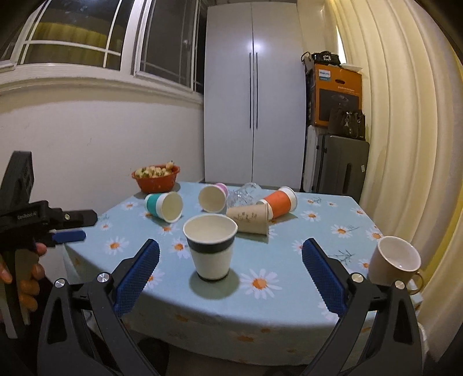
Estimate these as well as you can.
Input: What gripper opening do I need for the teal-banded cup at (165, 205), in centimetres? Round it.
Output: About 7 cm, judging by the image.
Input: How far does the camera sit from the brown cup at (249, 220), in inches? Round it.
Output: About 14 in.
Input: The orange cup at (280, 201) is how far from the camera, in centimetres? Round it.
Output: Around 42 cm.
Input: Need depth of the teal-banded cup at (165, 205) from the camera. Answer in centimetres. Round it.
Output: The camera is 40 cm from the teal-banded cup at (165, 205).
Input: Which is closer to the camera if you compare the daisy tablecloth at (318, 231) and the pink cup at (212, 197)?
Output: The daisy tablecloth is closer to the camera.
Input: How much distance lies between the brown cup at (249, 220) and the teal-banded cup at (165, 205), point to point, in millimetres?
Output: Looks like 198 mm.
